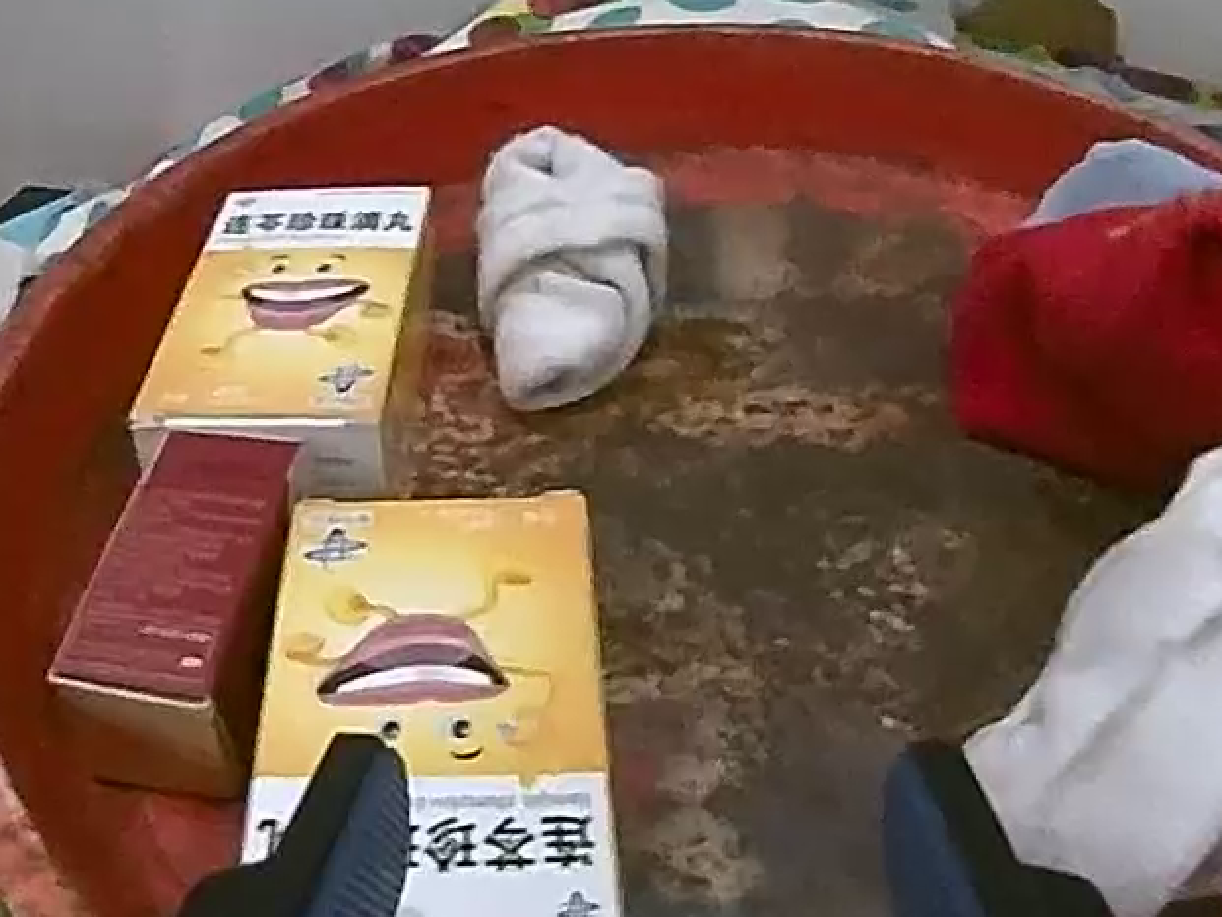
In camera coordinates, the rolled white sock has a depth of 254 mm.
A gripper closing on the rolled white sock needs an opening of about 42 mm.
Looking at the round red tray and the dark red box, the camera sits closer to the dark red box.
